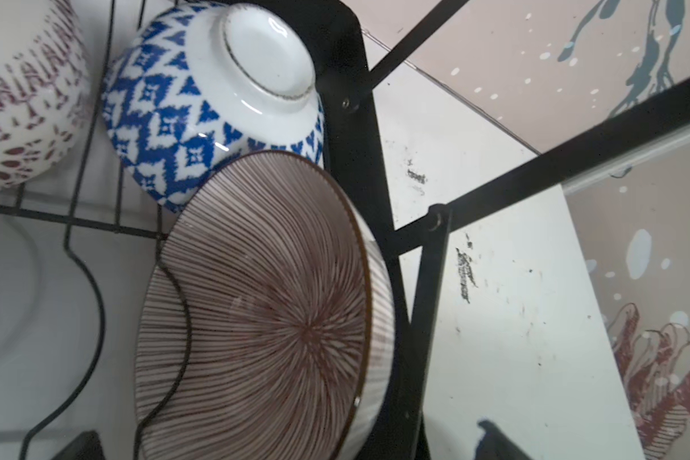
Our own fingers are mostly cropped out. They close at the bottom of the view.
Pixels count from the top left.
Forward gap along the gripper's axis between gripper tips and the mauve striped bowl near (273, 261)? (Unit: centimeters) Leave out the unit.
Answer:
8.3
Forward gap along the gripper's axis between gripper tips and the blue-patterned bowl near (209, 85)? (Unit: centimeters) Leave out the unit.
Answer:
10.3
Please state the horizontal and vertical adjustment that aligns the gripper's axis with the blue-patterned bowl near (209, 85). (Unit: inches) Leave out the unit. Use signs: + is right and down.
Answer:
-1.2, -2.6
